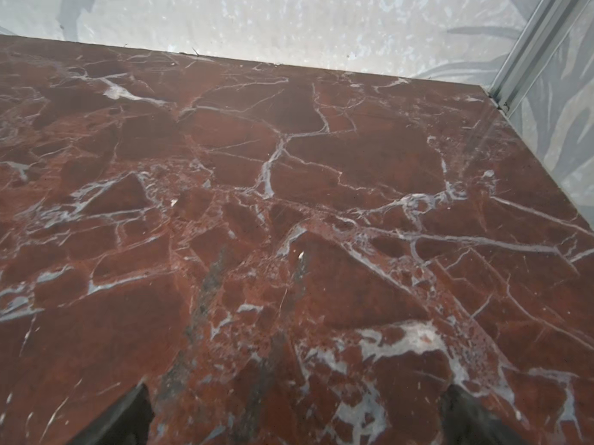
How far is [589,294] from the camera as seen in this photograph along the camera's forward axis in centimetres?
20.4

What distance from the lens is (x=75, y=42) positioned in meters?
0.357

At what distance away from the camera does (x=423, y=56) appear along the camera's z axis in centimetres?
41.3

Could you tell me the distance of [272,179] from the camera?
242 mm

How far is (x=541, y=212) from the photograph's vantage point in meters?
0.253

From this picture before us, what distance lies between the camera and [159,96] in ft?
0.987

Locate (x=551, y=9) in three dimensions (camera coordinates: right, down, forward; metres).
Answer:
(0.303, -0.238, 0.361)

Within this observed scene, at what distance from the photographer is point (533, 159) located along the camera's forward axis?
30.2cm

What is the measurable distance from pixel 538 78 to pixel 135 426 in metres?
0.538

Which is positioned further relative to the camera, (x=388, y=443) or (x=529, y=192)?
(x=529, y=192)

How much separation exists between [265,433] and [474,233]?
0.655 feet

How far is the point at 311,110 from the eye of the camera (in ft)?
1.037

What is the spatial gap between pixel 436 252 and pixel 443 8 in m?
0.330

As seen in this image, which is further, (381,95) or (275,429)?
(381,95)

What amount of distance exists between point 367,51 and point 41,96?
38.2cm

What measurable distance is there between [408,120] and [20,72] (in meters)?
0.415

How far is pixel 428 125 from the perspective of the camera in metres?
0.321

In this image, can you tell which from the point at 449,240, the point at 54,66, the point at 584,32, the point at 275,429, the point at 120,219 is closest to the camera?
the point at 275,429

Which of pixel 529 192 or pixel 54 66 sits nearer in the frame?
pixel 529 192

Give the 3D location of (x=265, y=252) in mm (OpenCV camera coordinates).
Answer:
(-22, 19, 196)

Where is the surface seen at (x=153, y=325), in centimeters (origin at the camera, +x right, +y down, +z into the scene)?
(-8.0, 5.4, 15.8)

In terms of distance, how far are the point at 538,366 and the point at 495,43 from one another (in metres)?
0.404

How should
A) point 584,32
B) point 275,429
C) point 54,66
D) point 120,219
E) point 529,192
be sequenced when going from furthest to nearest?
point 584,32, point 54,66, point 529,192, point 120,219, point 275,429
